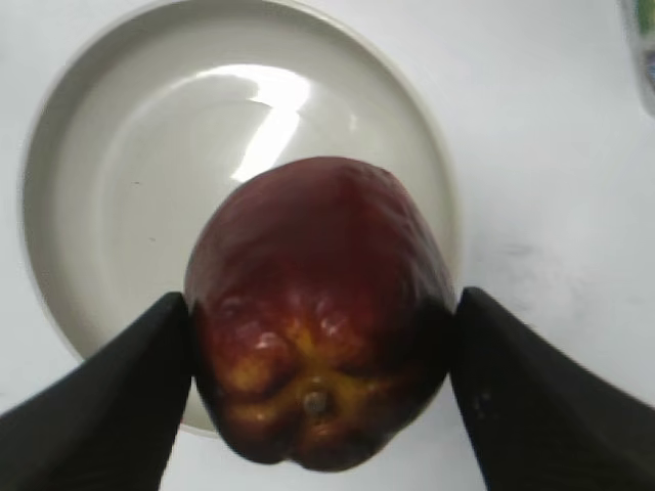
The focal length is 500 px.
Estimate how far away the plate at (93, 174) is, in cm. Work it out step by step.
Real span ≈ 19.3 cm
Opposite edges: (22, 202), (425, 114)
Apparent span = √((425 - 22)² + (202 - 114)²) = 412 px
Distance from the camera = focal length · real span / apparent span = 500 · 19.3 / 412 = 23.4 cm
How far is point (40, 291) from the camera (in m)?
0.24
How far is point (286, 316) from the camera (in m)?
0.09
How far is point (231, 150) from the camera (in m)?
0.23
